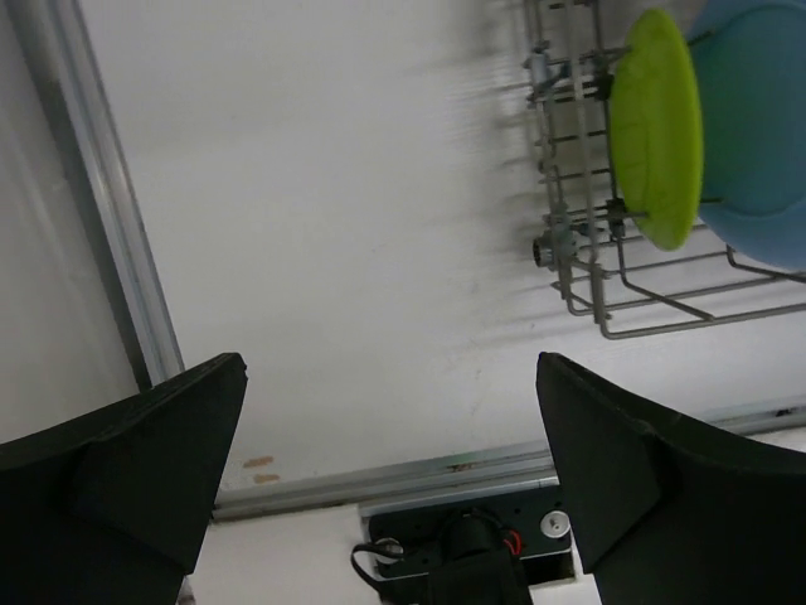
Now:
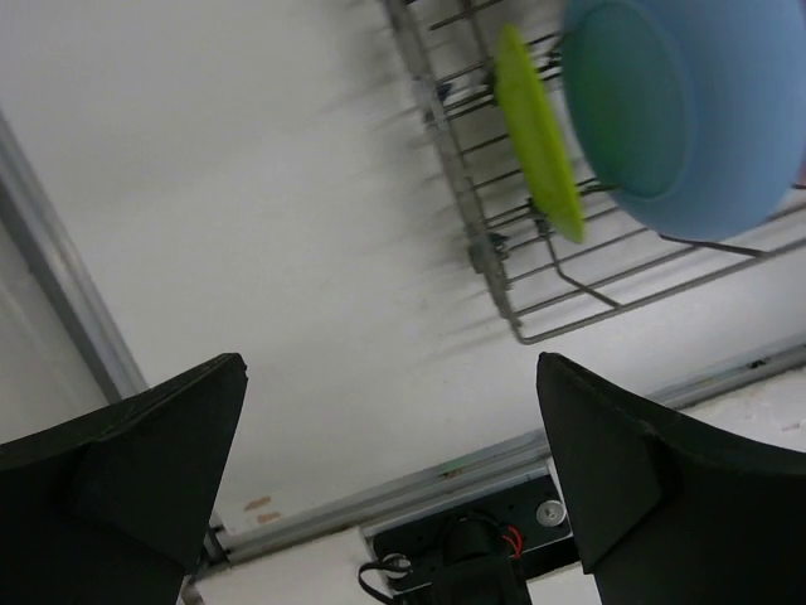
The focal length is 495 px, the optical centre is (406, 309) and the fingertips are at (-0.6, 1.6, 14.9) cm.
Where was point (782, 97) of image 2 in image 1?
out of view
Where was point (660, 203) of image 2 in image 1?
[763, 224]
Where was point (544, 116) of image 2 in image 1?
[692, 104]
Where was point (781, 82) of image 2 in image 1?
out of view
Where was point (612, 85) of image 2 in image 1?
[747, 93]
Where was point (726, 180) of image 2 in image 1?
out of view
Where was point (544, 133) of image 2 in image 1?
[684, 122]
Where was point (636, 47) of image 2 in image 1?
[792, 54]
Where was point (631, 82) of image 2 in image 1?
[773, 92]
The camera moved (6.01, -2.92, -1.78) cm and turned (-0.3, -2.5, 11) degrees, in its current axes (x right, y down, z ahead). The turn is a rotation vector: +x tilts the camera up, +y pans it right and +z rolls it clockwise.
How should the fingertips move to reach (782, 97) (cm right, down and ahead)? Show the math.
Same point in image 1: out of view, so can't triangulate
Depth by eye ≈ 22.4 cm
Right of the camera ≈ 17.3 cm
Down from the camera ≈ -9.7 cm
Offset = (right, down, depth) - fingertips = (17.3, -9.7, 22.4) - (-0.6, 1.6, 14.9) = (17.9, -11.3, 7.5) cm
Between the fingers? no
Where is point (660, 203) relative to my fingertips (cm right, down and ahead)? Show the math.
Same point in image 1: (763, 224)
Lens distortion: small
With the camera's turn undone = (763, 224) rotated by (0.3, 2.5, -11) degrees = (773, 148)
Shift in x = 773 - 660 = 113 px
Pixels from centre = 773 - 406 = 367 px
Depth = (focal length · move right - pixels from centre · move ahead) / shift = (495 · 6.01 - 367 · (-1.78)) / 113 = (2974.95 - (-653.26)) / 113 = 3628.21 / 113 = 32.1 cm
Right of the camera ≈ 16.7 cm
Down from the camera ≈ -6.9 cm
Offset = (right, down, depth) - fingertips = (16.7, -6.9, 32.1) - (-0.6, 1.6, 14.9) = (17.3, -8.5, 17.2) cm
Between the fingers? no
